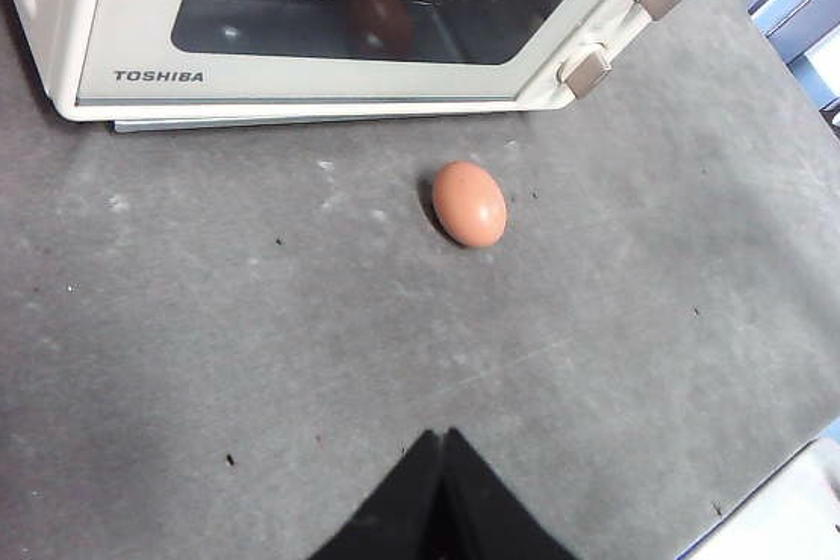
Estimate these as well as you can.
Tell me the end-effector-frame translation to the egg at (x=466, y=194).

1.4 cm to the right, 2.8 cm down, 31.8 cm forward

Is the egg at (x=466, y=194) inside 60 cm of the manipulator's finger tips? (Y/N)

Y

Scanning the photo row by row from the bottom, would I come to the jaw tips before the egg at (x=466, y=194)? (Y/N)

Y

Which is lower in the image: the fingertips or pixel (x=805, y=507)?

pixel (x=805, y=507)

